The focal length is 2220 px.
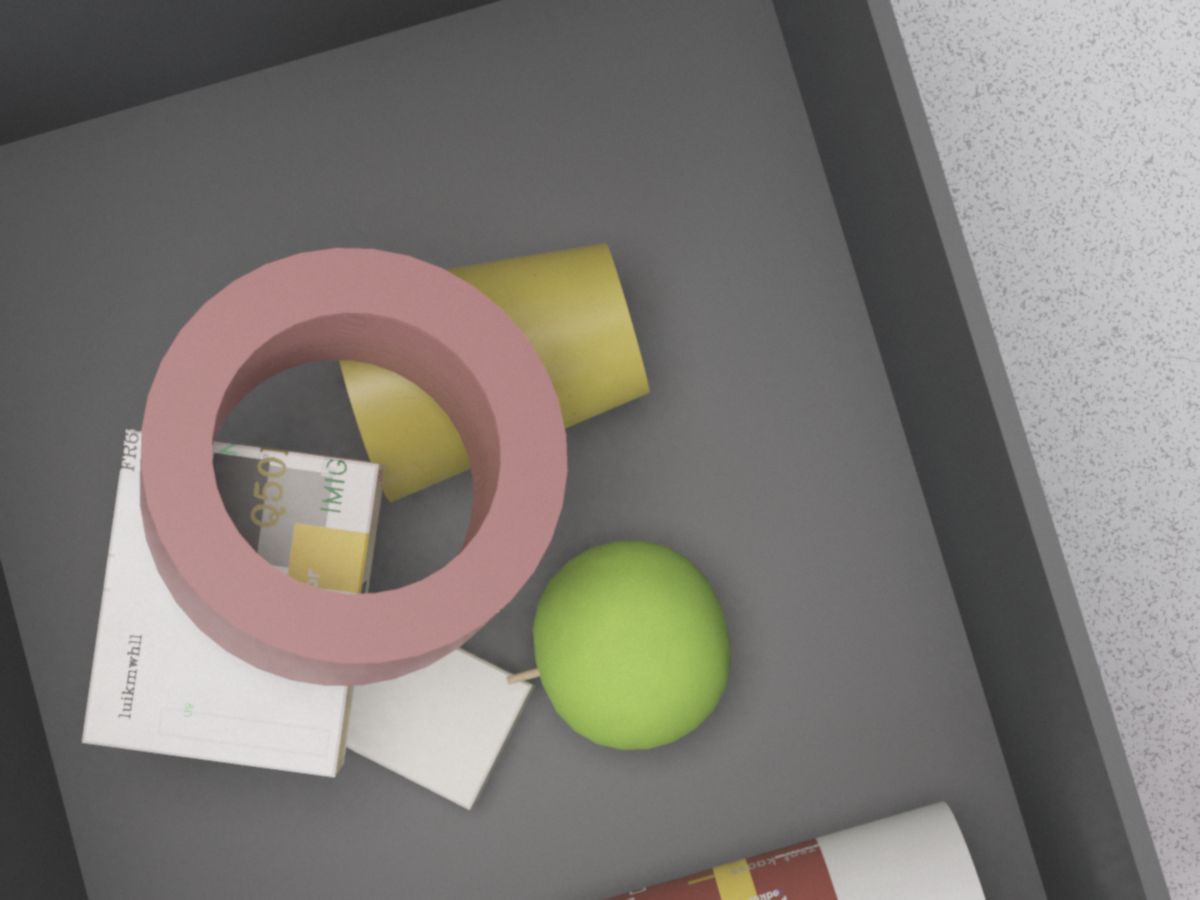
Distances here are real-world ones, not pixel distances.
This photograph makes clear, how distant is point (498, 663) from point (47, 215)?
207 mm

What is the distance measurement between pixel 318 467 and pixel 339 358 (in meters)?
0.03

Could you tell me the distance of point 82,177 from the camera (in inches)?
28.46

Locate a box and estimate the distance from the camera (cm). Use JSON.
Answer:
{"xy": [185, 669], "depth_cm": 62.2}

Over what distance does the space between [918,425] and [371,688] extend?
0.610ft

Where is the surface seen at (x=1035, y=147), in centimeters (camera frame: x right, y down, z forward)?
(14.1, -9.8, 71.8)

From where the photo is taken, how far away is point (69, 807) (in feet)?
2.30

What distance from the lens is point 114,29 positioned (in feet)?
2.13

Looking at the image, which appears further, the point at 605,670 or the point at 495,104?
the point at 495,104

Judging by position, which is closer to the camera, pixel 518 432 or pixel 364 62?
pixel 518 432

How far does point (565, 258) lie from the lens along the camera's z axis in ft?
2.18

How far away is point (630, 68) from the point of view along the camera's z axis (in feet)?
2.37

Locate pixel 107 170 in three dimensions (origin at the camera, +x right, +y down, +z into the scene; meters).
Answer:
(-0.161, -0.091, 0.723)

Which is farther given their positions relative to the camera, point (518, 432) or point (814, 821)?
point (814, 821)

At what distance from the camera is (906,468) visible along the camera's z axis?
2.313ft

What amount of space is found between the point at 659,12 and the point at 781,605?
0.20m

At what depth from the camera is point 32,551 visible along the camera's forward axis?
0.71 metres

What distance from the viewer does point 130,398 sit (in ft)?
2.35
